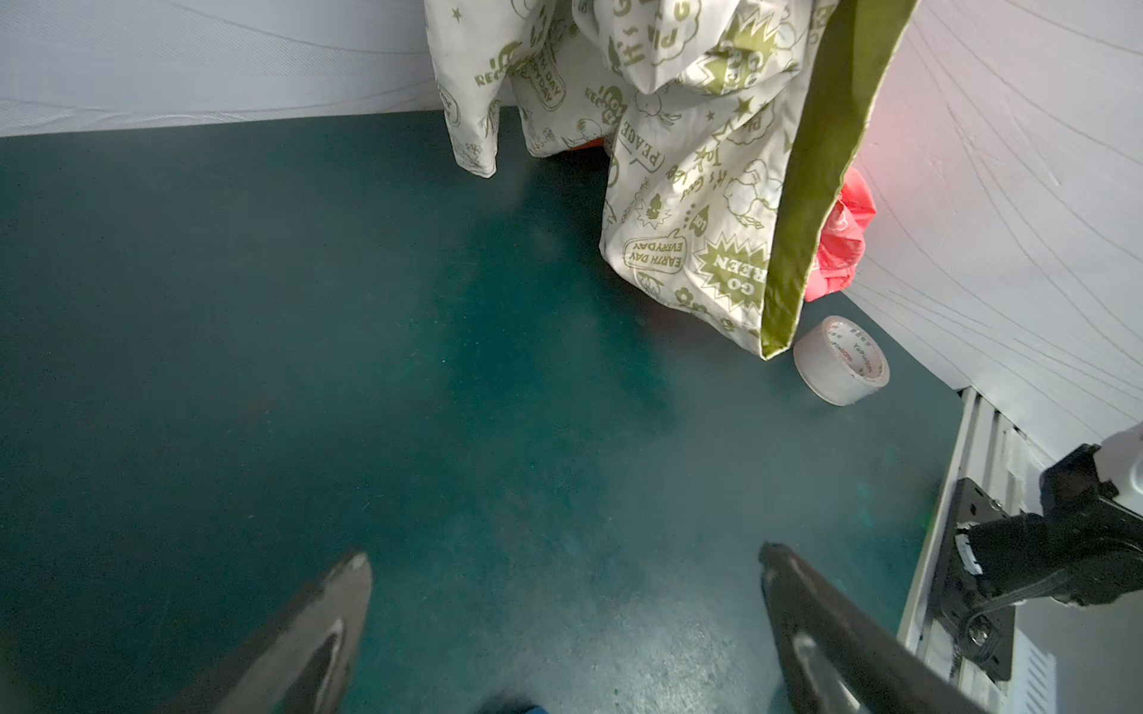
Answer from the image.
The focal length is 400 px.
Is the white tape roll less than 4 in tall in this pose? yes
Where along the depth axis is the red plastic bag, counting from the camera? approximately 20.7 in
